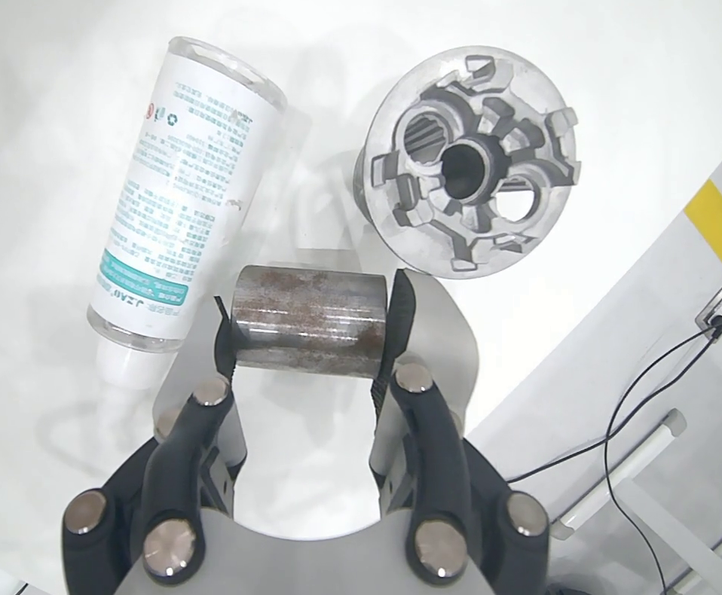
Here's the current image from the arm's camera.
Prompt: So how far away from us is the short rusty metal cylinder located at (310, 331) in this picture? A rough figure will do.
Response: 11 centimeters

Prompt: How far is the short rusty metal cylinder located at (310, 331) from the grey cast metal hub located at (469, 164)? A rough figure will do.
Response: 7 centimeters

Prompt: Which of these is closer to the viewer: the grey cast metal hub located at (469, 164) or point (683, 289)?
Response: the grey cast metal hub located at (469, 164)

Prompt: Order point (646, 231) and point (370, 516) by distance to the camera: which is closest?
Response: point (646, 231)

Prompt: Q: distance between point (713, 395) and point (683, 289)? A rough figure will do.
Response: 36 centimeters

